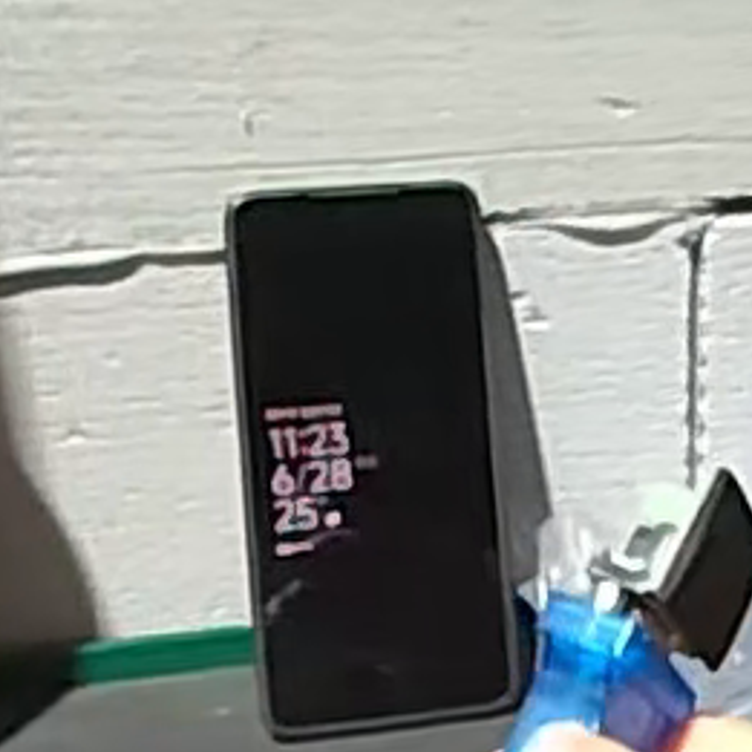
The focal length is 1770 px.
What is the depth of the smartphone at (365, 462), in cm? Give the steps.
Opposite edges: (372, 184), (411, 729)
True size parallel to the image plane: about 16.3 cm
Apparent size = sqrt((411 - 372)^2 + (729 - 184)^2) = 546 px
Depth = focal length * true size / apparent size = 1770 * 16.3 / 546 = 52.8 cm
